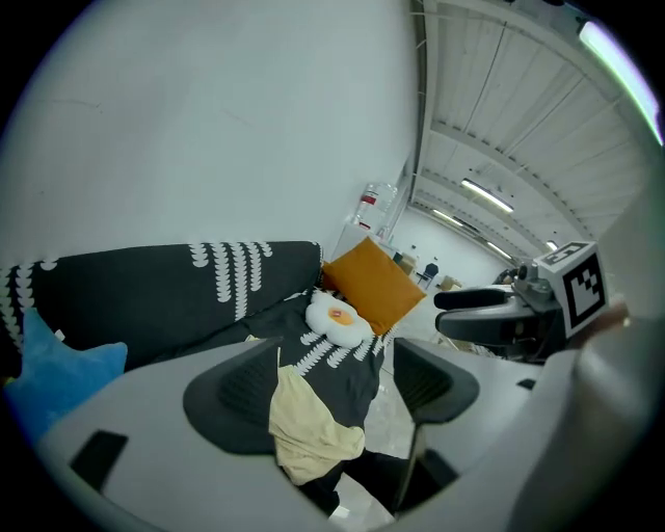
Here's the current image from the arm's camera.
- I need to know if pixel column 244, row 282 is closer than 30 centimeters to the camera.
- no
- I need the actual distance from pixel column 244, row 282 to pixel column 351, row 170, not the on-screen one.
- 0.959 meters
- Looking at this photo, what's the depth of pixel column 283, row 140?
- 0.460 meters
